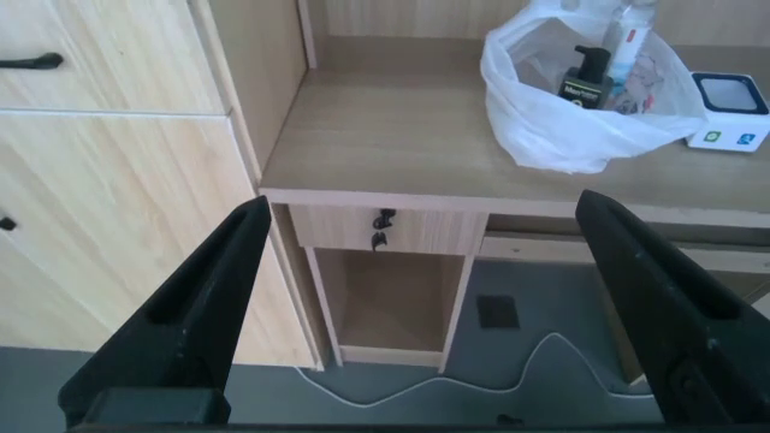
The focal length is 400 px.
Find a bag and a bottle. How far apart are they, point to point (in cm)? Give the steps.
Bag: pixel (562, 137), depth ≈ 46.5 cm
Bottle: pixel (632, 23), depth ≈ 50.2 cm
Difference in the image plane ≈ 18.8 cm
Depth difference = 50.2 - 46.5 = 3.7 cm
Distance = √(difference in the image plane² + depth difference²) = √(18.8² + 3.7²) = 19.2 cm
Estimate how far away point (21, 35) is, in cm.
36.8
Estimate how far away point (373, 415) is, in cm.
89.0
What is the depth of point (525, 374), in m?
0.941
